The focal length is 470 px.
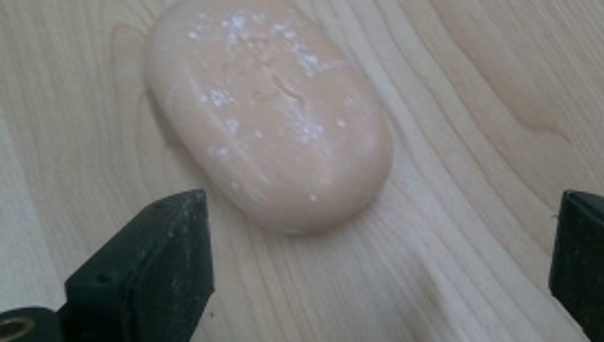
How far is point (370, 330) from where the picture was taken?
0.142 meters

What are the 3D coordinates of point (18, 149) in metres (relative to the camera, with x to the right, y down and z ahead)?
(-0.094, -0.007, 0.166)

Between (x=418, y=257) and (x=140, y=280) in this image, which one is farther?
(x=418, y=257)

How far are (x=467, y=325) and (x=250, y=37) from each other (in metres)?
0.112

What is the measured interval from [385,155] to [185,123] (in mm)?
61

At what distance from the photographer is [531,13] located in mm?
180

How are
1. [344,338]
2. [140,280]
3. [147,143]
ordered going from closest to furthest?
1. [140,280]
2. [344,338]
3. [147,143]

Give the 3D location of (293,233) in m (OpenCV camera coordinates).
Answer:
(-0.002, 0.019, 0.141)

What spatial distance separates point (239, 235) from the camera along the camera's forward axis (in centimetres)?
15.3

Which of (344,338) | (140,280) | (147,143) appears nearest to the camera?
(140,280)

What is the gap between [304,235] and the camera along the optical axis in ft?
0.500

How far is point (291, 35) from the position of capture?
14.8 centimetres

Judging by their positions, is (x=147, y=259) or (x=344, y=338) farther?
(x=344, y=338)

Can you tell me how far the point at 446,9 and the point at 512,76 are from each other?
0.037 metres

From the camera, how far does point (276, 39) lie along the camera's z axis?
0.480 feet

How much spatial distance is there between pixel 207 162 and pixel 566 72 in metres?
0.137

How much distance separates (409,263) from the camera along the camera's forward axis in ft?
0.487

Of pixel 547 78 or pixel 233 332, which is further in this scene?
pixel 547 78

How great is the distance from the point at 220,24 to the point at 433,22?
0.271 ft

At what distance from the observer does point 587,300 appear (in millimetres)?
81

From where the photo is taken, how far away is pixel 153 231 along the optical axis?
0.267ft

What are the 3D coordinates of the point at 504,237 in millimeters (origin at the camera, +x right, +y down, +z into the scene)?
(68, 22, 150)

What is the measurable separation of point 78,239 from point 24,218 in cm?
1.9
